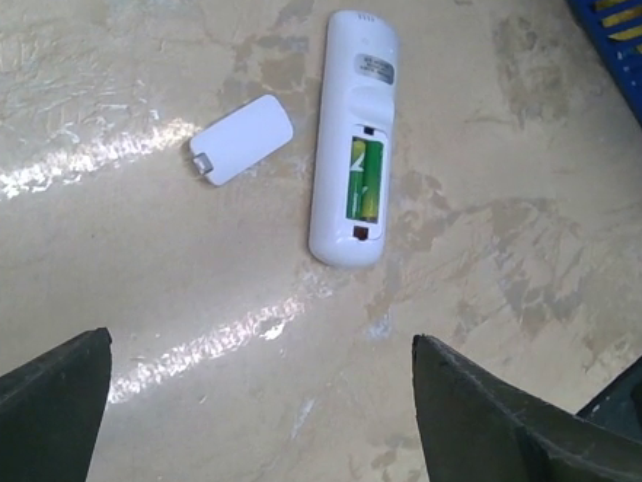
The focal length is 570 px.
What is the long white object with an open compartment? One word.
Remote
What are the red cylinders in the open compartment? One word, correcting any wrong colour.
Green
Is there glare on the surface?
Yes, bright streaks of reflected light show on the left side of the shiny surface.
the remote seen at (358,72) further from lens than the worktop seen at (34,41)
Yes or no?
yes
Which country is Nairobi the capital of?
Nairobi is the capital of Kenya.
